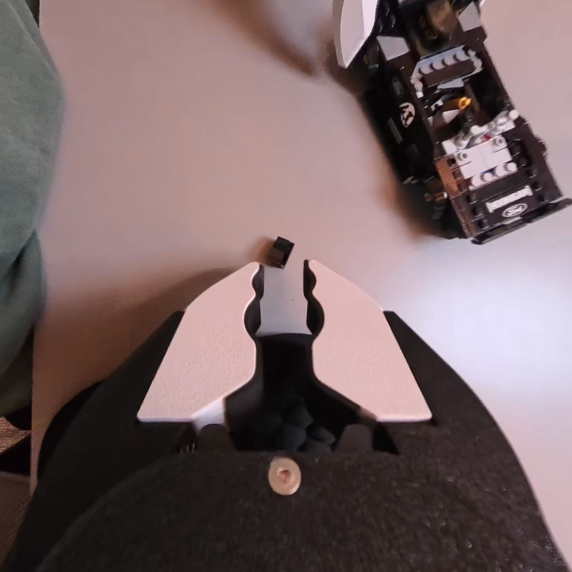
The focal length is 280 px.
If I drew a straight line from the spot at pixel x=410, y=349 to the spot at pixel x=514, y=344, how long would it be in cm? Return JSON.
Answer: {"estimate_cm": 15.0}
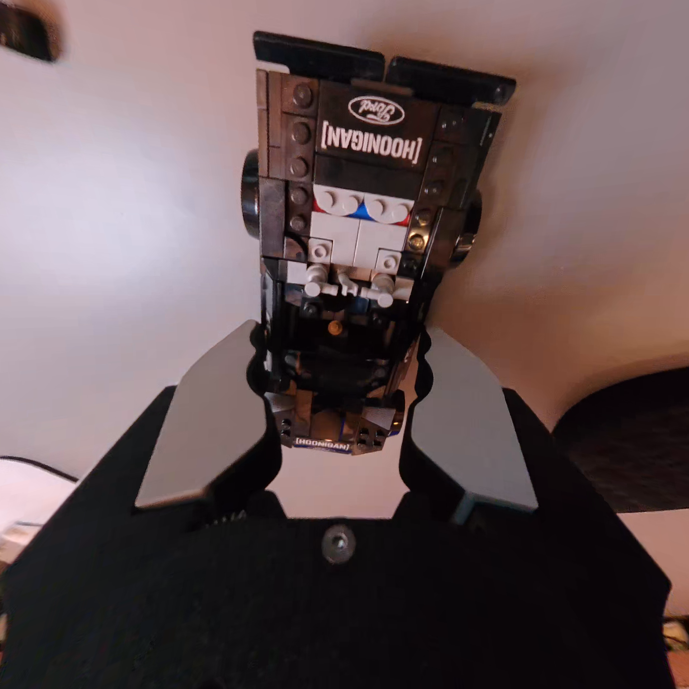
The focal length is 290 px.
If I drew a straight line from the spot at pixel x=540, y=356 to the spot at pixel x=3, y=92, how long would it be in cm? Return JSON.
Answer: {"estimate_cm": 24.6}
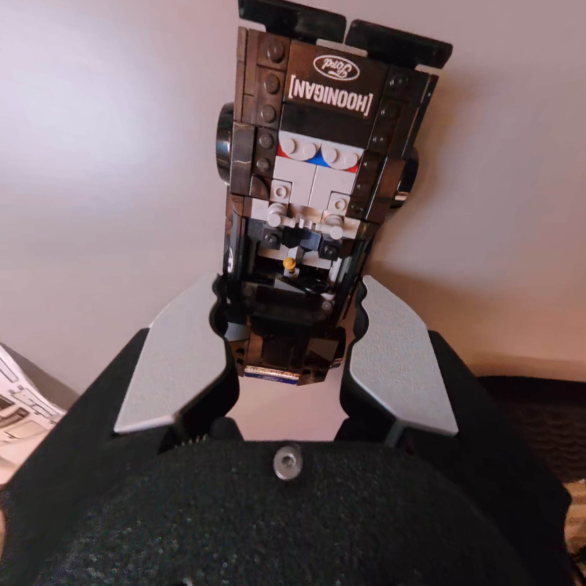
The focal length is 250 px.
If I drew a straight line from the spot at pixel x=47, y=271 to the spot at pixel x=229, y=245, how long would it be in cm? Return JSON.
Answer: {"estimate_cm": 12.3}
